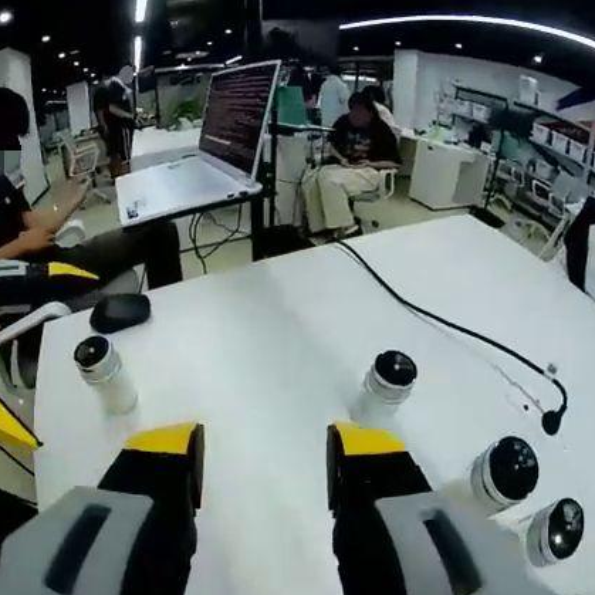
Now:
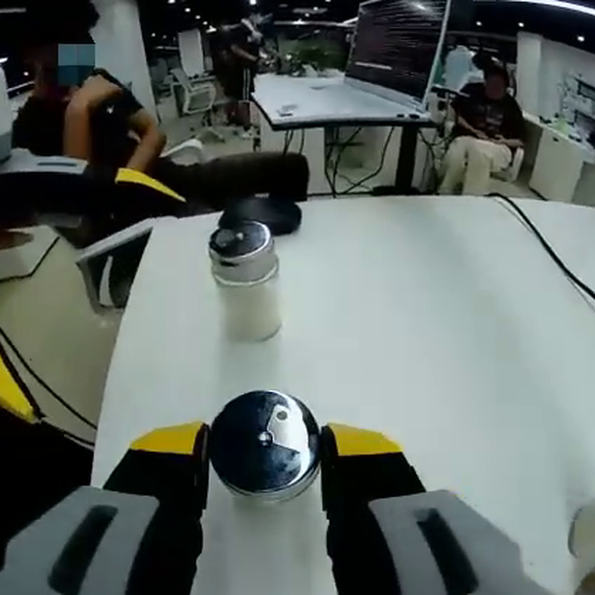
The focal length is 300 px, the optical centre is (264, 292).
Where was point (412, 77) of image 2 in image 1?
[245, 153]
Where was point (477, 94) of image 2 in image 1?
[344, 125]
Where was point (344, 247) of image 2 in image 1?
[184, 328]
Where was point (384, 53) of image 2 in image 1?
[226, 128]
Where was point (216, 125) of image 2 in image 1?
[101, 186]
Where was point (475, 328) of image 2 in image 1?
[289, 375]
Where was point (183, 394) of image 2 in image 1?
[85, 455]
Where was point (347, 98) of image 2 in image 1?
[192, 181]
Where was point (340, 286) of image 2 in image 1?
[180, 361]
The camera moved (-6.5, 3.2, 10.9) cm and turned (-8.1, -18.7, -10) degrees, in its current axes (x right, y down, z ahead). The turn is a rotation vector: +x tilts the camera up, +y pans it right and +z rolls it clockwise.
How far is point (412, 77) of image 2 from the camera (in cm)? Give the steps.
Same point in image 1: (245, 153)
Lens distortion: too large to triangulate
Depth by eye ≈ 35.2 cm
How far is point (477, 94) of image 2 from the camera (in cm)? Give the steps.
Same point in image 1: (344, 125)
Lens distortion: too large to triangulate
Depth by eye ≈ 123.6 cm
